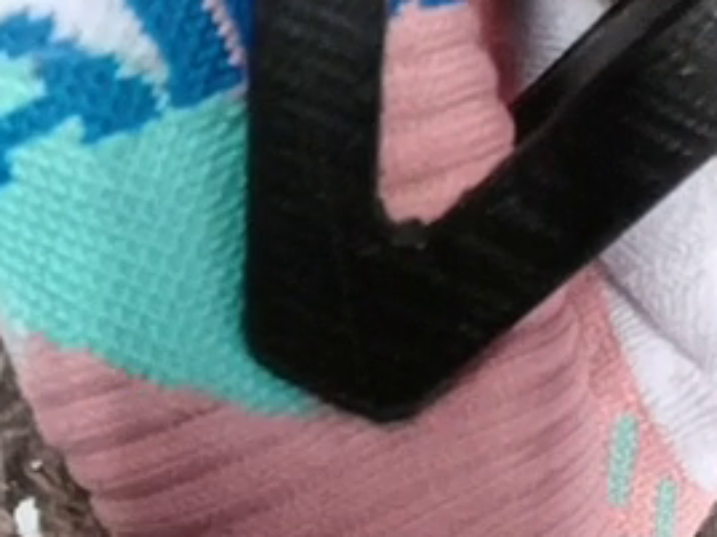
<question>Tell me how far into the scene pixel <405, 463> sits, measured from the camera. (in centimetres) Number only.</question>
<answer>7.4</answer>
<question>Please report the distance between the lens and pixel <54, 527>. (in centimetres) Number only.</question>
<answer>10.4</answer>
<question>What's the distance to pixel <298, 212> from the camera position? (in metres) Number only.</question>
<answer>0.067</answer>
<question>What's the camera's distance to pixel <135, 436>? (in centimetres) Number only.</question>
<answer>7.1</answer>
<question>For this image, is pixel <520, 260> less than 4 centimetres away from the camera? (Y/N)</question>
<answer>N</answer>
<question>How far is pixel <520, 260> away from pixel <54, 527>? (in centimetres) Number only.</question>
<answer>6.9</answer>
